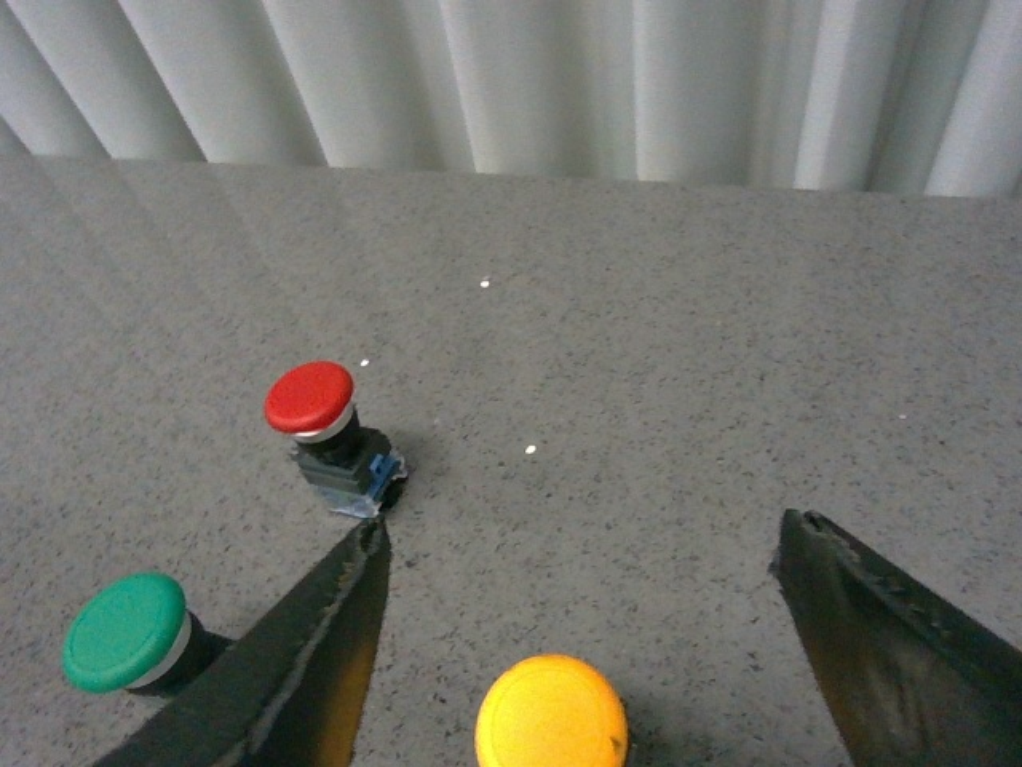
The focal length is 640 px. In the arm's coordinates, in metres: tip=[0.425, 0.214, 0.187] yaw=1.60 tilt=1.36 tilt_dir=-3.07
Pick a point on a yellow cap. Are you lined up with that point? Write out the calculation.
Yellow cap: pixel (551, 711)
Going straight down, the gripper lands at: (610, 730)
Offset right in the image ≈ -0.014 m
Offset up in the image ≈ 0.005 m
Image right, in the arm's axes = (cos(yaw), sin(yaw)) = (cos(1.60), sin(1.60)) = (-0.029, 1.000)
Image up, in the arm's axes = (-sin(yaw), cos(yaw)) = (-1.000, -0.029)
Move = offset right × image right + offset up × image up = -0.014 × (-0.029, 1.000) + 0.005 × (-1.000, -0.029) = (-0.005, -0.014) m
Goal = tip + move = (0.425, 0.214) + (-0.005, -0.014) = (0.420, 0.200) m
Distance to move = √((-0.005)² + (-0.014)²) = 0.015 m
Lined up (within 0.02 m)? 0.015 < 0.02, so yes
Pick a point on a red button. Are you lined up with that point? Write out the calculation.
Red button: pixel (310, 395)
Going straight down, the gripper lands at: (610, 730)
Offset right in the image ≈ -0.108 m
Offset up in the image ≈ 0.133 m
Image right, in the arm's axes = (cos(yaw), sin(yaw)) = (cos(1.60), sin(1.60)) = (-0.029, 1.000)
Image up, in the arm's axes = (-sin(yaw), cos(yaw)) = (-1.000, -0.029)
Move = offset right × image right + offset up × image up = -0.108 × (-0.029, 1.000) + 0.133 × (-1.000, -0.029) = (-0.130, -0.112) m
Goal = tip + move = (0.425, 0.214) + (-0.130, -0.112) = (0.295, 0.102) m
Distance to move = √((-0.130)² + (-0.112)²) = 0.172 m
Lined up (within 0.02 m)? 0.172 ≥ 0.02, so no
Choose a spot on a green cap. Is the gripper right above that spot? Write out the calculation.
Green cap: pixel (125, 630)
Going straight down, the gripper lands at: (610, 730)
Offset right in the image ≈ -0.147 m
Offset up in the image ≈ 0.035 m
Image right, in the arm's axes = (cos(yaw), sin(yaw)) = (cos(1.60), sin(1.60)) = (-0.029, 1.000)
Image up, in the arm's axes = (-sin(yaw), cos(yaw)) = (-1.000, -0.029)
Move = offset right × image right + offset up × image up = -0.147 × (-0.029, 1.000) + 0.035 × (-1.000, -0.029) = (-0.031, -0.148) m
Goal = tip + move = (0.425, 0.214) + (-0.031, -0.148) = (0.394, 0.066) m
Distance to move = √((-0.031)² + (-0.148)²) = 0.151 m
Lined up (within 0.02 m)? 0.151 ≥ 0.02, so no
